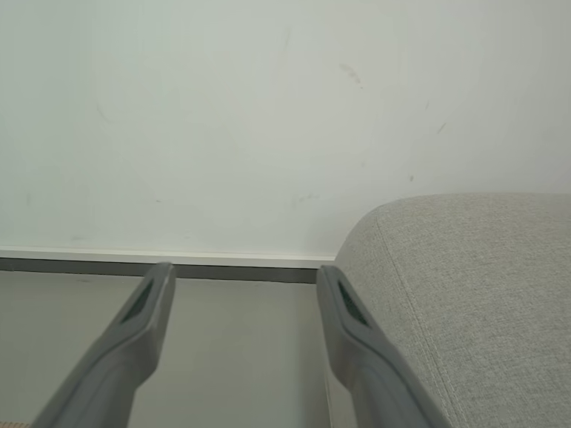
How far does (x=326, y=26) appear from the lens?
57.6 cm

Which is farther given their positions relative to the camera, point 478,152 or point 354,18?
point 478,152

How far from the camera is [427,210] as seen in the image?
0.411 m

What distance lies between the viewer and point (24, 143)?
65.9 cm

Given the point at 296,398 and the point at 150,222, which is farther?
the point at 150,222

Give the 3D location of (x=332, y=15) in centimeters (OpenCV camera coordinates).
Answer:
(6.7, -29.0, 57.0)

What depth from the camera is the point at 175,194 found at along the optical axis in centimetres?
71.1

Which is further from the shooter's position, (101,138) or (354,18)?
(101,138)

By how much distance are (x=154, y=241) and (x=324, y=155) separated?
1.316ft

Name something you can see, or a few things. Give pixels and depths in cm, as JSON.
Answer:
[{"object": "seat", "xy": [541, 312], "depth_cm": 26.5}]

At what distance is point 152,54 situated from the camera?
23.27 inches

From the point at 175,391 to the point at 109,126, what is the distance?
18.91 inches

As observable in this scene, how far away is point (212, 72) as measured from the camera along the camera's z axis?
60.5 centimetres

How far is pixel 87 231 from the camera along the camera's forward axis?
75.5 centimetres

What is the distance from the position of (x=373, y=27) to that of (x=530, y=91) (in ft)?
0.897

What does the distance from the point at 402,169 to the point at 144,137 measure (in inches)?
18.49

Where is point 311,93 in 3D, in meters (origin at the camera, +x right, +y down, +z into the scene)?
(0.040, -0.195, 0.623)

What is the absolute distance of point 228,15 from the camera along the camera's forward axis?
1.861 ft
